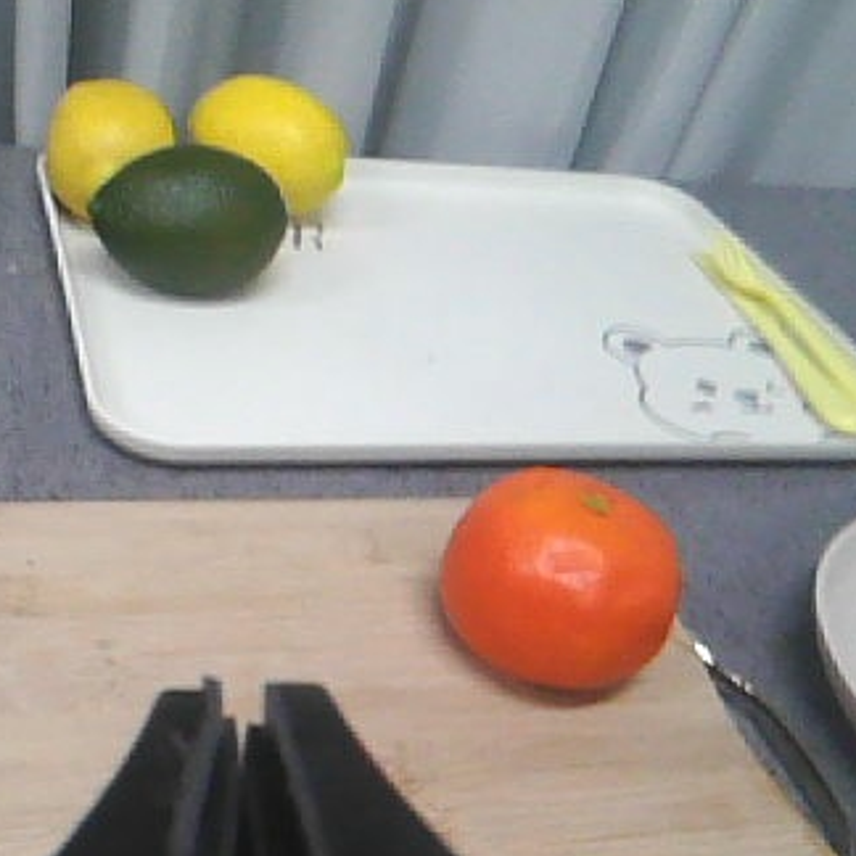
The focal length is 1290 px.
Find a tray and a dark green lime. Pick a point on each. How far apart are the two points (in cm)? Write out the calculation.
Tray: at (476, 315), depth ≈ 60.8 cm
Dark green lime: at (188, 217), depth ≈ 53.8 cm
Offset across the image ≈ 13.6 cm
Depth offset = 60.8 - 53.8 = 7.0 cm
Straight-line distance = √(offset across the image² + depth offset²) = √(13.6² + 7.0²) = 15.3 cm
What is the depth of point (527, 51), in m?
0.733
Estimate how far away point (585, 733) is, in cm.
38.7
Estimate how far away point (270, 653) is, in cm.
39.2
